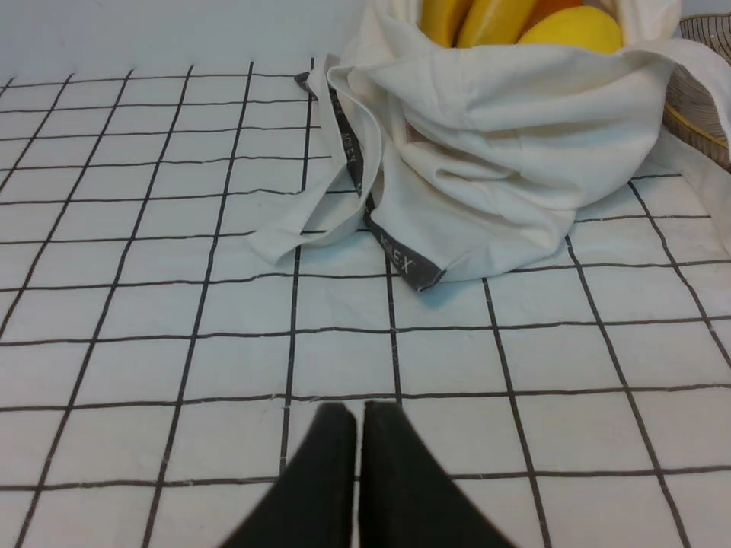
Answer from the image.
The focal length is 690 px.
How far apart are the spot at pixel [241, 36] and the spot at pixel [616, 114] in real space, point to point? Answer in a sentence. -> Measured point to point, the spot at pixel [241, 36] and the spot at pixel [616, 114] are 11.8 inches apart.
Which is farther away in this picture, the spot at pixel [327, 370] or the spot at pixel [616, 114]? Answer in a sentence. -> For the spot at pixel [327, 370] versus the spot at pixel [616, 114], the deeper object is the spot at pixel [616, 114].
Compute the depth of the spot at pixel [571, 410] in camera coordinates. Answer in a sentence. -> From the lens, the spot at pixel [571, 410] is about 11.3 inches away.
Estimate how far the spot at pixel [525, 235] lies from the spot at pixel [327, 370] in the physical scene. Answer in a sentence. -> distance from the spot at pixel [327, 370] to the spot at pixel [525, 235] is roughly 5.2 inches
